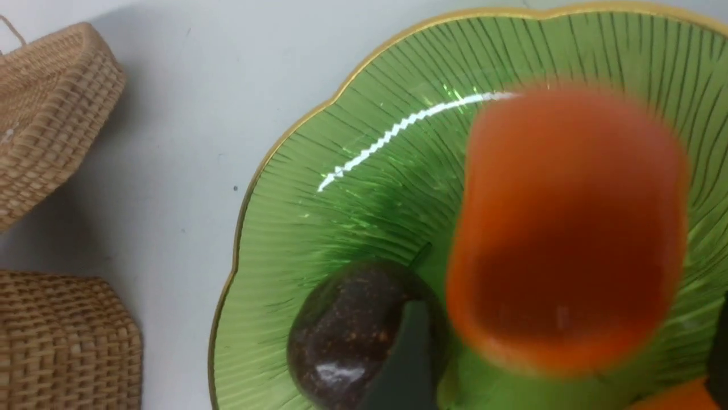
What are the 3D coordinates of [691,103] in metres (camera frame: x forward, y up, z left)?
(0.185, 0.040, -0.113)

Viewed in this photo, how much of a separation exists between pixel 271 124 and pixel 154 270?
0.127m

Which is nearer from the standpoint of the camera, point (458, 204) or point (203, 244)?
point (458, 204)

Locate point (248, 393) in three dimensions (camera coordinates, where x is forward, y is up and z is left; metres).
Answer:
(0.240, -0.083, 0.058)

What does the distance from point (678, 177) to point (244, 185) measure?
0.227 metres

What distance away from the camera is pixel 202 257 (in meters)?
0.323

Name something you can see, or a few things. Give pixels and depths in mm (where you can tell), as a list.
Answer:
- dark mangosteen (346,336)
- green plate (341,227): 250 mm
- orange persimmon (569,227)

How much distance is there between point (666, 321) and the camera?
0.191 metres

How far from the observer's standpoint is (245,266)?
24.7 centimetres

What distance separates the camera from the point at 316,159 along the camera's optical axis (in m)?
0.247

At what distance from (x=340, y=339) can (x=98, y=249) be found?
26.7 centimetres

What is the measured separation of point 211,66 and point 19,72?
0.183 m

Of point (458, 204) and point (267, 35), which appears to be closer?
point (458, 204)

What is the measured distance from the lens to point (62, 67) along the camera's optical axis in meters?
0.374

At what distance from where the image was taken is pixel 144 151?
0.366 metres

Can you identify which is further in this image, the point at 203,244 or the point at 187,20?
the point at 187,20

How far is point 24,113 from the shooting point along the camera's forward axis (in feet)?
1.163

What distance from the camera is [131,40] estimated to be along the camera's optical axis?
393 millimetres
